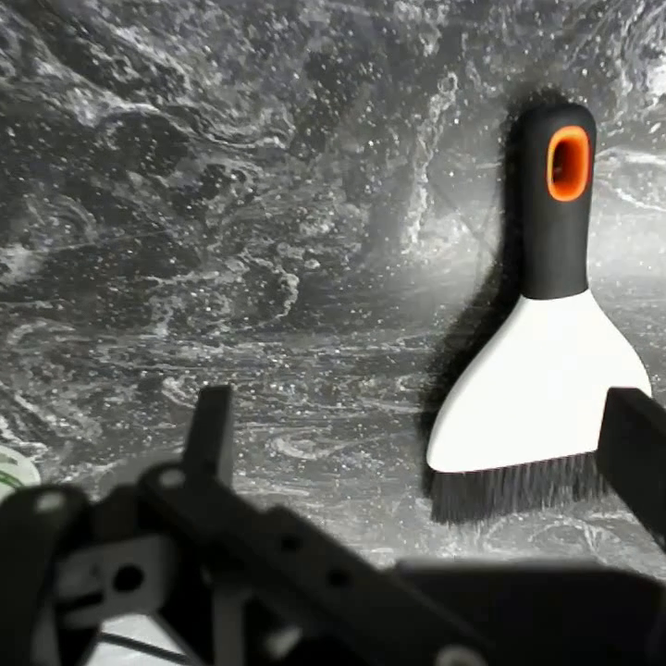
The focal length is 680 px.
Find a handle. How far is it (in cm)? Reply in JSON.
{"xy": [559, 128], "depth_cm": 33.5}
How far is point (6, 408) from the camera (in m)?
0.42
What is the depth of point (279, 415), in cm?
44.4
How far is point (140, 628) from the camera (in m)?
0.54
